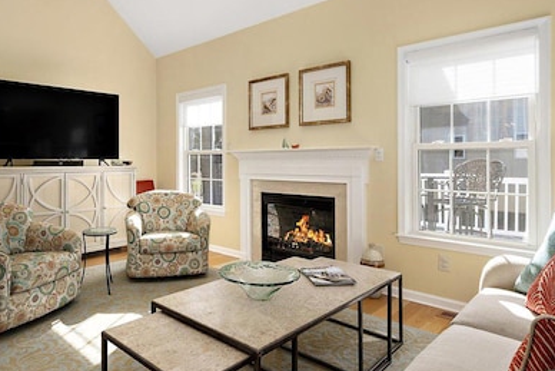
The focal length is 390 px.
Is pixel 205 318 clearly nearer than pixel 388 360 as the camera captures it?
Yes

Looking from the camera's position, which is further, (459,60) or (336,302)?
(459,60)

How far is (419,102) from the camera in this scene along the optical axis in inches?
136

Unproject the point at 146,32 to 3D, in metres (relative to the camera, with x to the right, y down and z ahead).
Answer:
(-1.86, -2.16, 5.14)

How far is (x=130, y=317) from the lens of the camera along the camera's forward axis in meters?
2.89

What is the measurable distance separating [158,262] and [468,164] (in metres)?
2.82

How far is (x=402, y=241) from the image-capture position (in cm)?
357

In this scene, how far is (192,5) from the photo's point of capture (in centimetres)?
445

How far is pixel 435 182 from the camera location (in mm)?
3493

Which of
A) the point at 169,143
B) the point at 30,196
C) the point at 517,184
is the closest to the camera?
the point at 517,184

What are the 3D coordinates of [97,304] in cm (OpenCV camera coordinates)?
(-149, 98, 311)

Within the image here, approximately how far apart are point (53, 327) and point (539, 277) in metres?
2.93

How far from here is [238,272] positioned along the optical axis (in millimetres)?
2213

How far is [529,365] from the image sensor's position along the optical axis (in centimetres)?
72

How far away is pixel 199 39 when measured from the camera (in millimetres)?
4909

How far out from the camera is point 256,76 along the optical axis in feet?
14.6

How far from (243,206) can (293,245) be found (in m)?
0.73

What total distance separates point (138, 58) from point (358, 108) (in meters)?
3.41

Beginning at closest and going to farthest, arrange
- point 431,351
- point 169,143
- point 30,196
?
point 431,351, point 30,196, point 169,143

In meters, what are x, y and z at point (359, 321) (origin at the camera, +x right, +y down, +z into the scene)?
(0.43, 0.74, 2.30)

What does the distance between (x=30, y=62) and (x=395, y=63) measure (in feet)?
13.2

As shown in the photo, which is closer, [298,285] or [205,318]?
[205,318]

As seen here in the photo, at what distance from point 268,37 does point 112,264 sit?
10.2 feet
